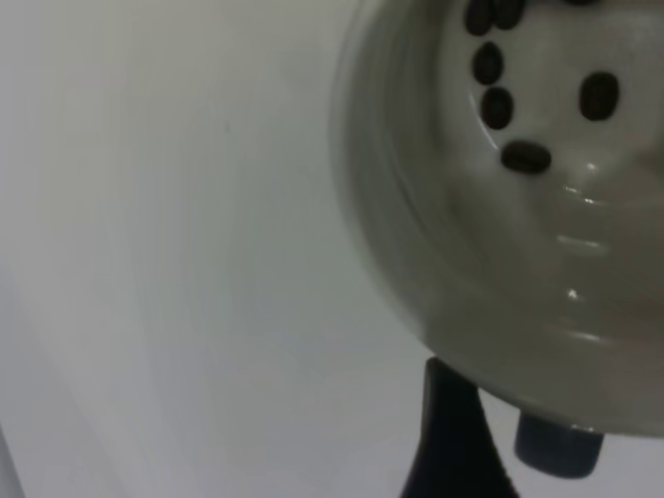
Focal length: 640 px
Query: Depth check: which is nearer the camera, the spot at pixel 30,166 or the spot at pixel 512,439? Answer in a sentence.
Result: The closer one is the spot at pixel 512,439.
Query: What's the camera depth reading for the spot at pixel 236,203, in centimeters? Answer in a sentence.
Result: The depth is 22.7 centimetres.
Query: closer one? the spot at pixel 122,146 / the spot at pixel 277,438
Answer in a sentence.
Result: The spot at pixel 122,146 sits closer.
